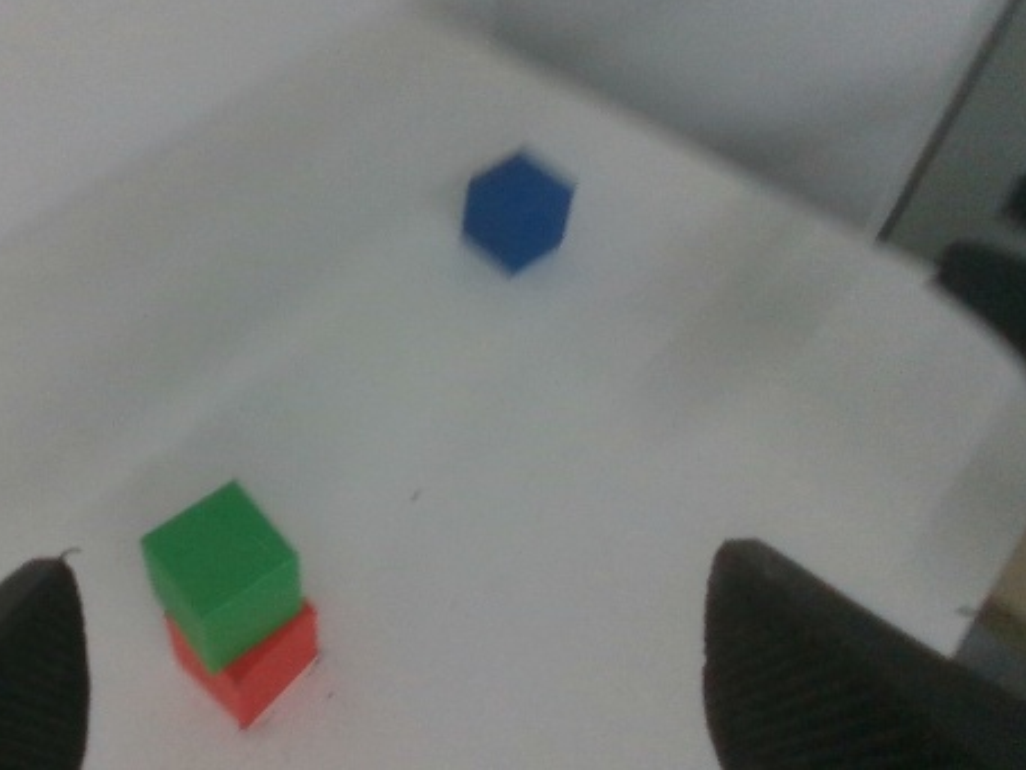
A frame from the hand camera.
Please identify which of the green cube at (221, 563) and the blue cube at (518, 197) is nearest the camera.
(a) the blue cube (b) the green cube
b
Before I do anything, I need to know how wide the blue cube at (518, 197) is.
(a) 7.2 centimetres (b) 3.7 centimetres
a
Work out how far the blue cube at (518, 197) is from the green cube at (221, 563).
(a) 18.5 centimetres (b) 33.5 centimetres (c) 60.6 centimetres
b
